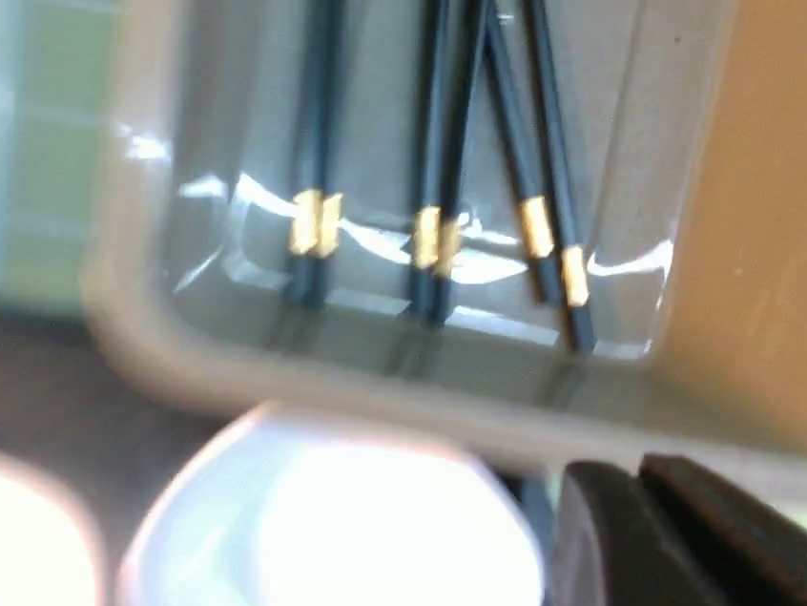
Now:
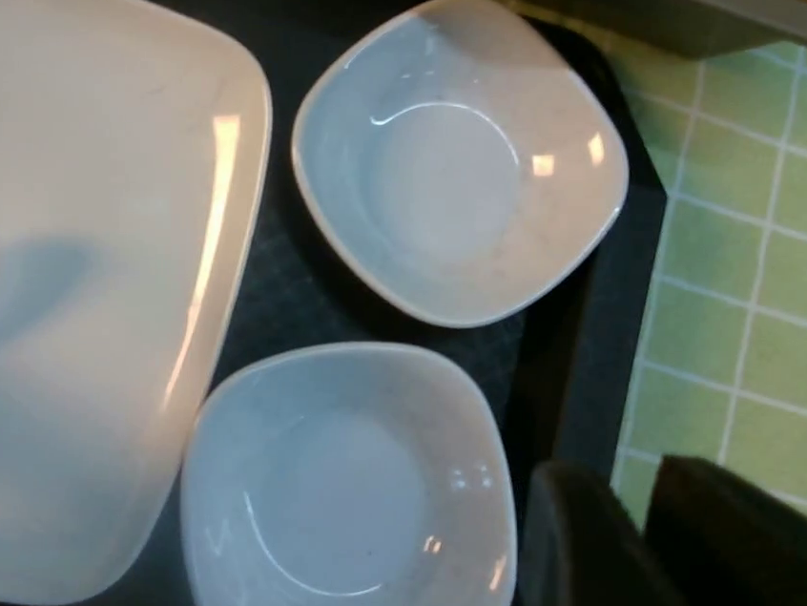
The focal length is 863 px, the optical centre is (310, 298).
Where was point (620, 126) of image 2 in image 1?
[549, 512]
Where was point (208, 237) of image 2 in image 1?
out of view
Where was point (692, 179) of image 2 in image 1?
hidden
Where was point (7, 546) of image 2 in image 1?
out of view
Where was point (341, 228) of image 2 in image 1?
out of view
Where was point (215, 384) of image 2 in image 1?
out of view
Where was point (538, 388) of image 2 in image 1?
out of view
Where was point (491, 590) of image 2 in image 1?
out of view
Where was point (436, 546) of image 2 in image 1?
out of view
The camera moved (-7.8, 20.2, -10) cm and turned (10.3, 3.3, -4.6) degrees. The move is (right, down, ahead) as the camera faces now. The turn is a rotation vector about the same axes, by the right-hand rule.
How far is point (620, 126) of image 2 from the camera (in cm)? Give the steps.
Match in image 1: (549, 512)
Lens distortion: small
Without the rotation = (549, 512) rotated by (-10.3, -3.3, 4.6) degrees = (485, 700)
Disparity in y = 700 - 126 = 574 px
Pixels from centre = 700 - 298 = 402 px
Depth = (focal length * move down - pixels from centre * move ahead) / disparity = (863 * 20.2 - 402 * (-10)) / 574 = (17432.6 - (-4020)) / 574 = 21452.6 / 574 = 37.4 cm
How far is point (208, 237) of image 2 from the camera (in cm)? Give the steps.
Match in image 1: out of view, so can't triangulate
Depth ~ 35.4 cm
